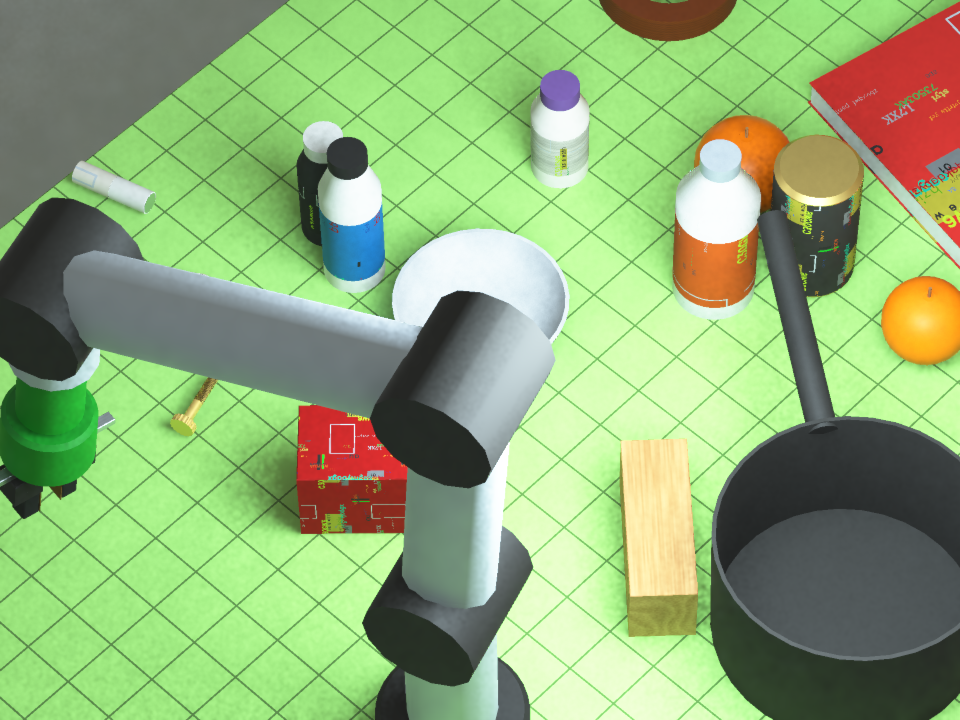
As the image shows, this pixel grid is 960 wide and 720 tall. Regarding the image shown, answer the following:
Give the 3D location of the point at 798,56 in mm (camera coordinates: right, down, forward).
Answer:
(251, -239, 3189)

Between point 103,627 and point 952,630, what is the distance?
0.61 meters

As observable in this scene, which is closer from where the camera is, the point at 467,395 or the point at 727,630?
the point at 467,395

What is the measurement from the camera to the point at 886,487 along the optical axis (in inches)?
114.59

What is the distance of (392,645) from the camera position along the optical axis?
8.806ft

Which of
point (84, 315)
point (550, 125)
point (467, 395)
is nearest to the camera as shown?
point (467, 395)

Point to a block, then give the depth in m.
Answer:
(658,538), 2.868 m

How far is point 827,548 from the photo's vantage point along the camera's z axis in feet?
9.59

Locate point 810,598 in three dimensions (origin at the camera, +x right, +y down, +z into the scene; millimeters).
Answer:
(236, 171, 2898)

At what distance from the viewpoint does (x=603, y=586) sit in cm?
291.1

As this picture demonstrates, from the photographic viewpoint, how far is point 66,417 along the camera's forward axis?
2.75 metres

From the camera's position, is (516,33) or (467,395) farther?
(516,33)

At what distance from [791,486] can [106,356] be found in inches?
20.75

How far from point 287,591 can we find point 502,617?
280mm

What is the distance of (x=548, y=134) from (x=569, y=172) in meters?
0.05

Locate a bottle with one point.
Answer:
(351, 218)

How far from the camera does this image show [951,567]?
291.2cm

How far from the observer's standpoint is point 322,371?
2.50 m

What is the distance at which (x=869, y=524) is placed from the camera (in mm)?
2934
